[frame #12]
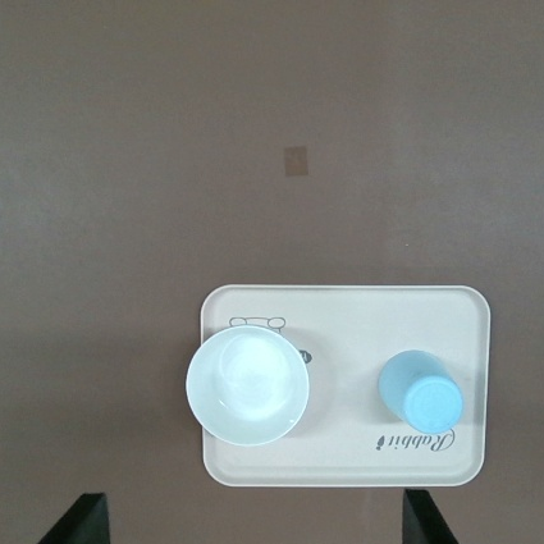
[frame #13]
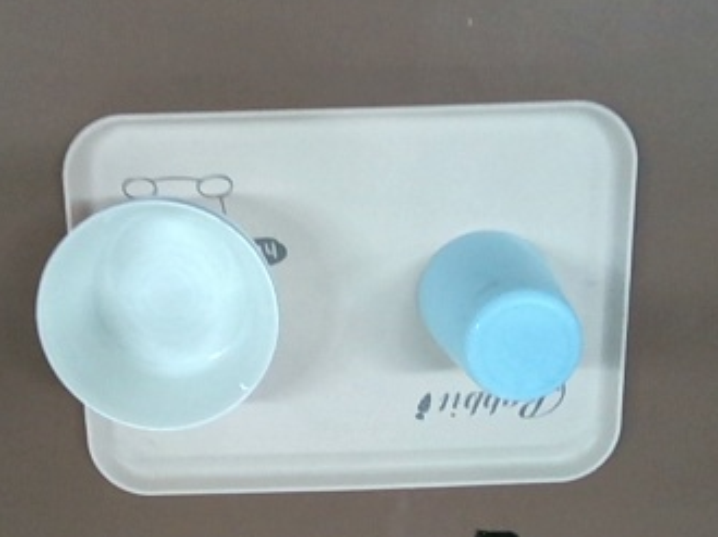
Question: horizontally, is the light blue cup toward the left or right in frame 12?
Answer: right

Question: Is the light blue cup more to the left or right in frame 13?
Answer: right

